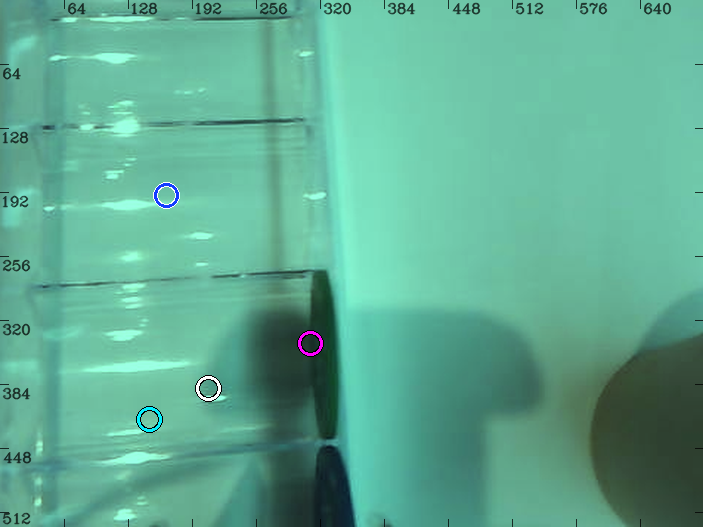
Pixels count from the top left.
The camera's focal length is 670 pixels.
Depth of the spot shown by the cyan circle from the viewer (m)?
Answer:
I'd estimate 0.163 metres.
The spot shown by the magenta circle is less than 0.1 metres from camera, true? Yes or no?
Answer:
no
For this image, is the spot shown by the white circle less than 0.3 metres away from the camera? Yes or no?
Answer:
yes
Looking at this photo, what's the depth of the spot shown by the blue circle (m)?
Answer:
It's roughly 0.176 metres from the lens.
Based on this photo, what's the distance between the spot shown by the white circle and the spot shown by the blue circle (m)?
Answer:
Straight line: 0.052 metres.
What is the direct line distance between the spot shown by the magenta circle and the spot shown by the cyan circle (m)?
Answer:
Just about 0.043 metres.
